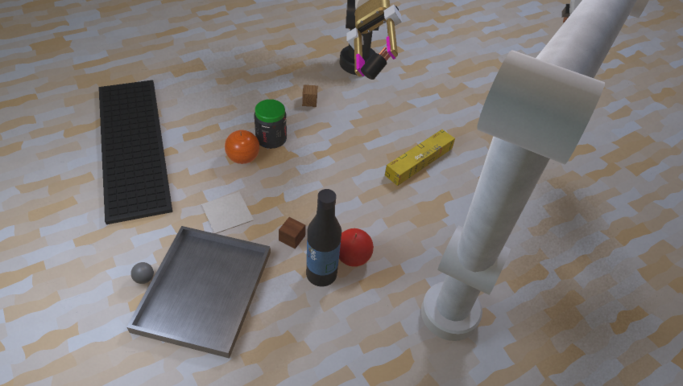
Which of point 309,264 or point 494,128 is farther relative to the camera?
point 309,264

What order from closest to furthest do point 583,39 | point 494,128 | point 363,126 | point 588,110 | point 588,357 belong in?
point 588,110 < point 494,128 < point 583,39 < point 588,357 < point 363,126

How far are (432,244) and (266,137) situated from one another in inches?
17.31

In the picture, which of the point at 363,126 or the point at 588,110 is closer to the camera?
the point at 588,110

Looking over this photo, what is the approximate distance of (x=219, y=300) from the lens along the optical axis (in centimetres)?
100.1

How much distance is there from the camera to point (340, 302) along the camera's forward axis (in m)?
1.018

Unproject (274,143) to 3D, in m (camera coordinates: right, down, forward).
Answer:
(-0.154, -0.113, 1.250)

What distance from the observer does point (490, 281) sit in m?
0.832

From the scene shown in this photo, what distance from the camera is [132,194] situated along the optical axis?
1.132 metres

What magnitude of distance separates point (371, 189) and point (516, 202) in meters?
0.593

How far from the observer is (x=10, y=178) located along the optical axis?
1.161 metres

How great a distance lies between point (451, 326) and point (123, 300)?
590mm

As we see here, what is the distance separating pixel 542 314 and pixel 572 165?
43.2cm

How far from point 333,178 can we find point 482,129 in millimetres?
710

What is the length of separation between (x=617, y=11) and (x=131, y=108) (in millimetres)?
1052

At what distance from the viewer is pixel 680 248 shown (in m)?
1.153

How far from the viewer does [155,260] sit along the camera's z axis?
1052 mm

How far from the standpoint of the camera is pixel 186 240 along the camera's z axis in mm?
1083

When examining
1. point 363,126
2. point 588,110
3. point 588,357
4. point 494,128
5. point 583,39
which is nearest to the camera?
point 588,110

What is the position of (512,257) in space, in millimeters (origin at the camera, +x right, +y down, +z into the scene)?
(347, 132, 1110)

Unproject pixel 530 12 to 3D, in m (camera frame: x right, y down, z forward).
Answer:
(0.600, -0.575, 1.740)

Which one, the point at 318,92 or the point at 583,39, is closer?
the point at 583,39

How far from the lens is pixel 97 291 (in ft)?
3.282
